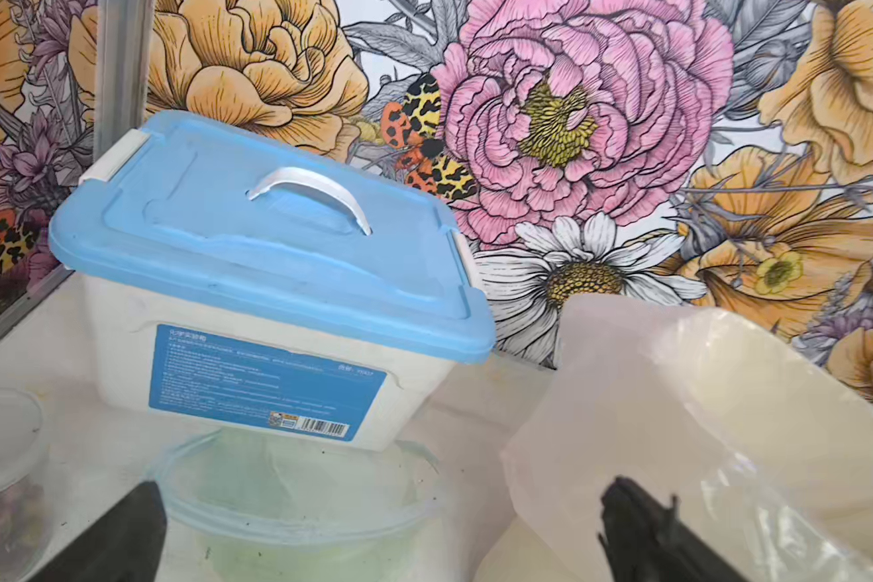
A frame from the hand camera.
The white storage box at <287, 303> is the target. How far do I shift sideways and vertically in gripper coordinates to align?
The in-plane displacement from the gripper axis to the white storage box at <287, 303> amounts to 2.8 inches to the left and 3.0 inches down.
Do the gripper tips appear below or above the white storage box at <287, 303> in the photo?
In the photo, the gripper tips are below the white storage box at <287, 303>.
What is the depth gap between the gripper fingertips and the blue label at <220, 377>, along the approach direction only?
Looking down the gripper's axis, the fingertips are behind the blue label at <220, 377> by 8.4 inches.
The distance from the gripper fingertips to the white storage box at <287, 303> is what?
The gap from the gripper tips to the white storage box at <287, 303> is around 8.7 inches.
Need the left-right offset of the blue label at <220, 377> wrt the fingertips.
Compared with the fingertips, the blue label at <220, 377> sits off to the side by 5.3 inches to the left.
